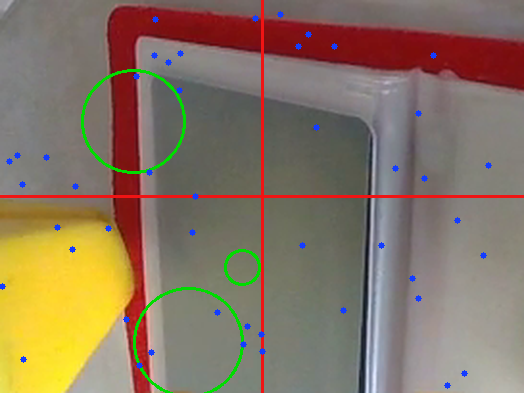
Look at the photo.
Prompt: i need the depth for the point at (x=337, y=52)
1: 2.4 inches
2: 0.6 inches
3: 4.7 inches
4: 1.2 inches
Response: 3

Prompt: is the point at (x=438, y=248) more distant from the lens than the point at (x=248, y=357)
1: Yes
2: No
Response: 2

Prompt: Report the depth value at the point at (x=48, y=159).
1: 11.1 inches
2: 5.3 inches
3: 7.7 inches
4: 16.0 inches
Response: 3

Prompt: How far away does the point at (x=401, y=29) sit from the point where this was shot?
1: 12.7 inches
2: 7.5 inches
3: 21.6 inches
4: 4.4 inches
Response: 4

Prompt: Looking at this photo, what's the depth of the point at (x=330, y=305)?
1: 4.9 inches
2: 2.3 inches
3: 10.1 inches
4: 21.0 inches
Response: 1

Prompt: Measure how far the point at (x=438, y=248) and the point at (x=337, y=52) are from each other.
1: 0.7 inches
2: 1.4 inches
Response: 2

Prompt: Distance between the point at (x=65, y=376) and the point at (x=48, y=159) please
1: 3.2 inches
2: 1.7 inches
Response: 1

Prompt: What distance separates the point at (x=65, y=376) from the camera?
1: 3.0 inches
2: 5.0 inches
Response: 2

